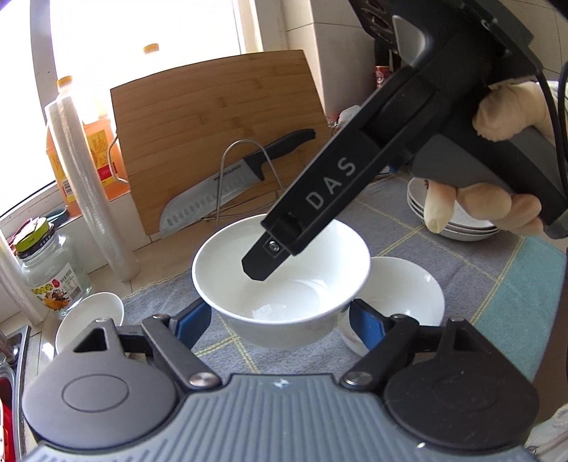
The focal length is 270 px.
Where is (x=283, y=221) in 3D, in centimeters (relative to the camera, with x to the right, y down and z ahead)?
(0.1, -0.5, 8.7)

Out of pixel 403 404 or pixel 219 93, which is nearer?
pixel 403 404

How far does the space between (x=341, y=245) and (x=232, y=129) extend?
0.30m

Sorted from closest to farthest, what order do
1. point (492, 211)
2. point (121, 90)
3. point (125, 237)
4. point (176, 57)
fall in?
point (492, 211) → point (121, 90) → point (125, 237) → point (176, 57)

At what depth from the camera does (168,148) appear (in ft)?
1.16

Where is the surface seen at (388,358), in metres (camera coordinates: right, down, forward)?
(0.032, 0.036, 0.068)

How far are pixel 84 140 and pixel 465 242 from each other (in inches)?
22.15

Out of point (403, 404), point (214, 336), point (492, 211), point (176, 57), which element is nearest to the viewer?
point (403, 404)

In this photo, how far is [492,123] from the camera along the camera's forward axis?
0.222 ft

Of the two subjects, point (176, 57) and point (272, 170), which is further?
point (176, 57)

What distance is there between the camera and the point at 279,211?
8.6 centimetres

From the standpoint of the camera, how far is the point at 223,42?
0.50 meters

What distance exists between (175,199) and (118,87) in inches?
8.41

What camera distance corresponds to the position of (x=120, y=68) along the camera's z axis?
356mm

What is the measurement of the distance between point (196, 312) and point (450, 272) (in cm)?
30.6

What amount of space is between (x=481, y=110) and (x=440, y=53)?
1.12 inches

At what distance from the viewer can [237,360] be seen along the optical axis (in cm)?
23.8

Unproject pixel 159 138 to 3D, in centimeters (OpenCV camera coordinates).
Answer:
(-18.2, -14.9, 34.7)

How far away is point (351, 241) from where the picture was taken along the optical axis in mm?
160

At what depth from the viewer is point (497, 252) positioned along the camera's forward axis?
291mm

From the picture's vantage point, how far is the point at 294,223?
87 mm

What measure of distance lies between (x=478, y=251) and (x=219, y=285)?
353mm

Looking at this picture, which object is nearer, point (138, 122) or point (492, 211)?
point (492, 211)
